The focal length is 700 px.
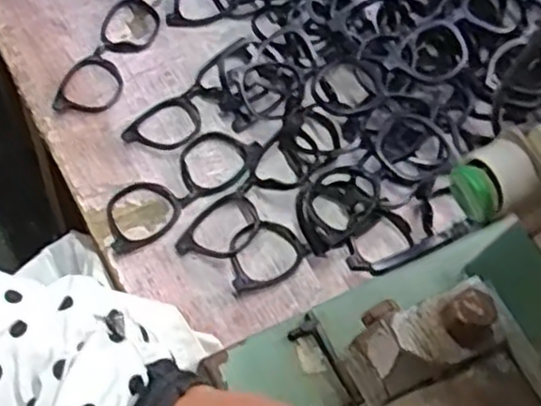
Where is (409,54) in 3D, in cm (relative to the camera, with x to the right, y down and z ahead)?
(11.1, -12.1, 59.0)

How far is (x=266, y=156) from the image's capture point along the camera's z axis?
1.872ft

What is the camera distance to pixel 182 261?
1.697 feet

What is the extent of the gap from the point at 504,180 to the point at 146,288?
33.1 centimetres

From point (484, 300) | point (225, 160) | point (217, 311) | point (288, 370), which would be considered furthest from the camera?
point (225, 160)

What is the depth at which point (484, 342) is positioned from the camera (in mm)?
321

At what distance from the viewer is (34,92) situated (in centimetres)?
56.3

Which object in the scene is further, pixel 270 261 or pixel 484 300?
pixel 270 261

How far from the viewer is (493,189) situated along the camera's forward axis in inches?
8.89

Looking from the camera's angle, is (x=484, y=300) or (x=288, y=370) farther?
(x=288, y=370)

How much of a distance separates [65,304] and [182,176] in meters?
0.222

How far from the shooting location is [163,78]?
0.590 meters

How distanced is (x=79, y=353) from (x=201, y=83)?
319 millimetres

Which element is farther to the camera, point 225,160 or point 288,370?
point 225,160

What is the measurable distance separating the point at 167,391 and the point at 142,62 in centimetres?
35.3

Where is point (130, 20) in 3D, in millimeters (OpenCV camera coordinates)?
(-125, -163, 614)

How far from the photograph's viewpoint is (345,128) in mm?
591

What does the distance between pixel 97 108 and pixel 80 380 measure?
0.297 metres

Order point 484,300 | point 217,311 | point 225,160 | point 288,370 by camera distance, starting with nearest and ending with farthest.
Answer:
point 484,300 < point 288,370 < point 217,311 < point 225,160

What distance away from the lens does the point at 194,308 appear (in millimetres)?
503

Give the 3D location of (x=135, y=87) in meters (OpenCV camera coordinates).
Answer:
(-0.113, -0.097, 0.578)

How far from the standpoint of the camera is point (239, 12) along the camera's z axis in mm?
619

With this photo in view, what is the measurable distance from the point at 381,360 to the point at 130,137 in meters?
0.306
